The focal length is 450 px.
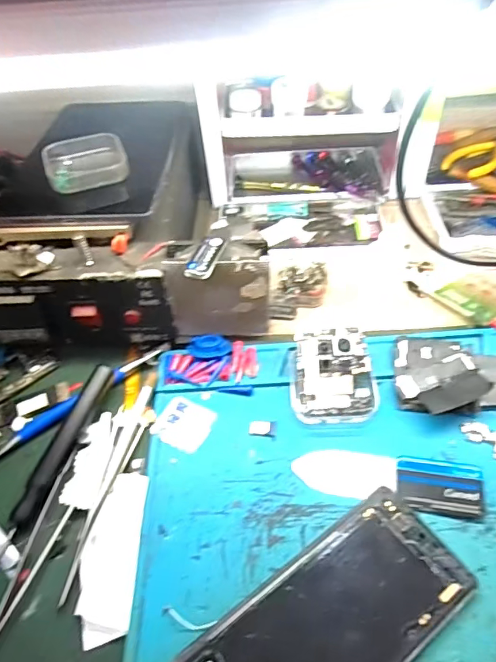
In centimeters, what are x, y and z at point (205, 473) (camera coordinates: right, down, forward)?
(-3.0, 10.0, 31.9)

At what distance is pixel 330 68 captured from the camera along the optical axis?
44.7 centimetres

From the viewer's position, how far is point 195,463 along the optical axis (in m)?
0.325

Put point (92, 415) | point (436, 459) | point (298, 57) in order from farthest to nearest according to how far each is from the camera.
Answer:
point (298, 57) > point (92, 415) > point (436, 459)

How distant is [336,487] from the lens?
306 mm

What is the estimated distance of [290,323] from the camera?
0.411 metres

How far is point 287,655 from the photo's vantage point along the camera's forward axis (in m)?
0.242

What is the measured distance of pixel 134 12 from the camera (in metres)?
0.367

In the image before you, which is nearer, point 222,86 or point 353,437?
point 353,437

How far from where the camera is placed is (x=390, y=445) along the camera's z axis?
32.3 centimetres

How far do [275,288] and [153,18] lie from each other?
0.823 ft

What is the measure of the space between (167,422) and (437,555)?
20.1cm

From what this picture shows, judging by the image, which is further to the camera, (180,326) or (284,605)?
(180,326)

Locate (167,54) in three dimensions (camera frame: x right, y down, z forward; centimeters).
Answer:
(-7.1, -24.4, 40.1)

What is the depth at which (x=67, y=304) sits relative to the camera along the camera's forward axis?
0.356 metres

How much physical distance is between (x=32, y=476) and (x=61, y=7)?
0.333 meters

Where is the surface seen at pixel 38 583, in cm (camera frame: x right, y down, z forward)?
(-12.8, 15.4, 27.8)

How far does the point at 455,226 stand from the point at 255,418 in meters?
0.312

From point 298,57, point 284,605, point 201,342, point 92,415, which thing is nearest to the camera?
point 284,605

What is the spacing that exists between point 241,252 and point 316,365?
4.07 inches

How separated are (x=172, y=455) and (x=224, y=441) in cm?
3.8

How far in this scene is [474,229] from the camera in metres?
0.476

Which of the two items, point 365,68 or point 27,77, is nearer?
point 27,77
